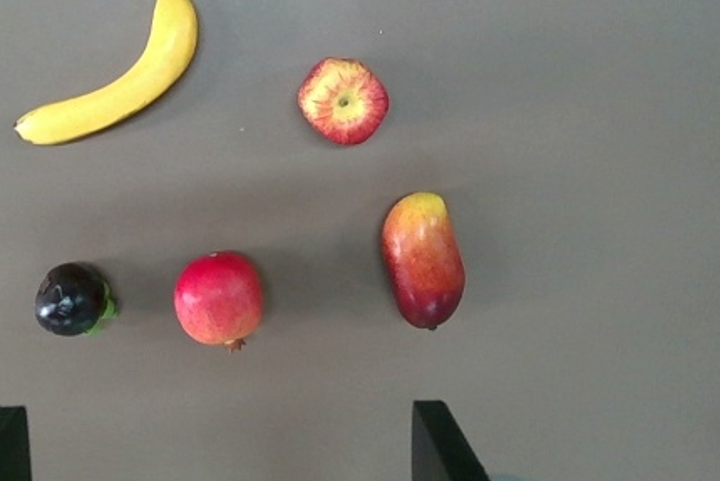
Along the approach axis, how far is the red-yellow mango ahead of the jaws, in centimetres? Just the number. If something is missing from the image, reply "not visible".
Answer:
38.0
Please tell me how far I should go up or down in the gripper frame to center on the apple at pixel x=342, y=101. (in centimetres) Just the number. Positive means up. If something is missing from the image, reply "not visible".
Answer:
8.6
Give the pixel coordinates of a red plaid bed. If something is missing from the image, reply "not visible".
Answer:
not visible
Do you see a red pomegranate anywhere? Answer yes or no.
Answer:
Yes
